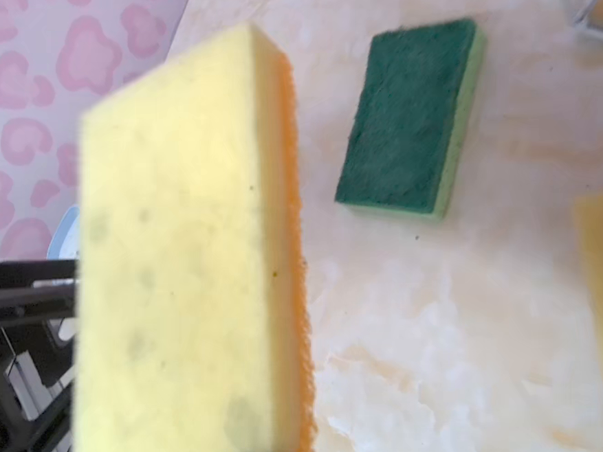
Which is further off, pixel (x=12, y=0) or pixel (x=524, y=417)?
Pixel (x=12, y=0)
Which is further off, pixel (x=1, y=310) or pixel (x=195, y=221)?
Pixel (x=1, y=310)
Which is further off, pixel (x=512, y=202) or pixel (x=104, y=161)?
Pixel (x=512, y=202)
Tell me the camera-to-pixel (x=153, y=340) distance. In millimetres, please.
103 mm
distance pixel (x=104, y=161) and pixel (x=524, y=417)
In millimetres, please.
225 mm
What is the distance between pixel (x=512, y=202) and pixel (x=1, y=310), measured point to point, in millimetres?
250 mm
